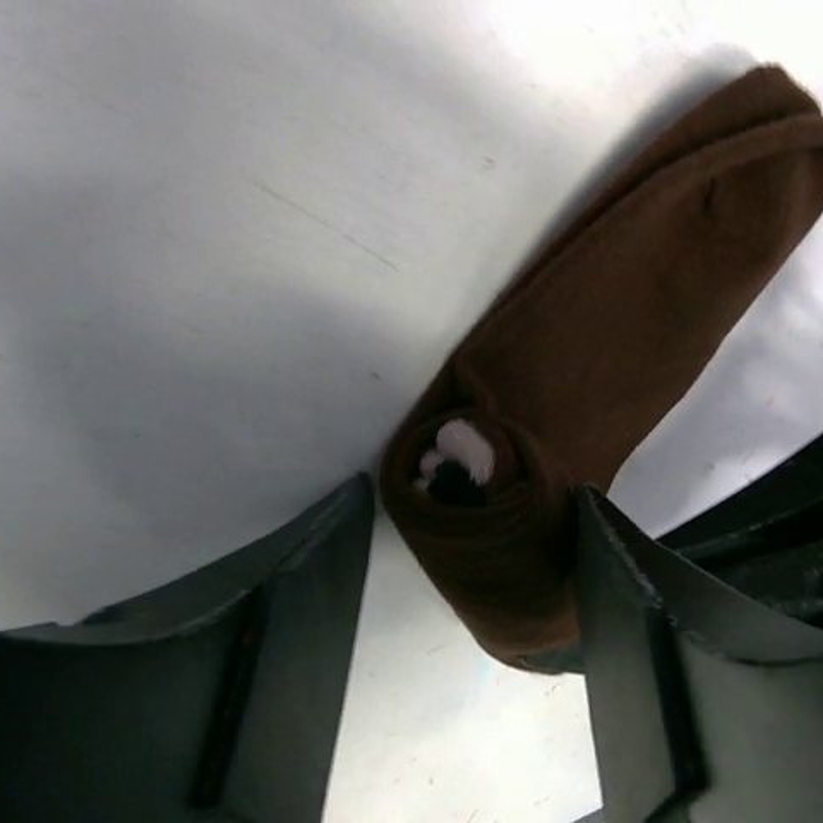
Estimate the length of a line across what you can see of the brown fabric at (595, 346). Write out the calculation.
True size: about 15.3 cm
Endpoints: (447, 601), (757, 69)
Size in the image = sqrt((757 - 447)^2 + (601 - 69)^2) = 616 px
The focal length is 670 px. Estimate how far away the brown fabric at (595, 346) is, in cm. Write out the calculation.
Distance from the camera = focal length * true size / size in the image = 670 * 15.3 / 616 = 16.6 cm
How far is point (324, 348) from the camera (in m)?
0.130
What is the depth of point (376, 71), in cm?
11.1
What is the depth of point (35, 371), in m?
0.099
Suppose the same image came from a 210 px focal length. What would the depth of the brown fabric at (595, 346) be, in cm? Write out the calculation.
Distance from the camera = focal length * true size / size in the image = 210 * 15.3 / 616 = 5.2 cm
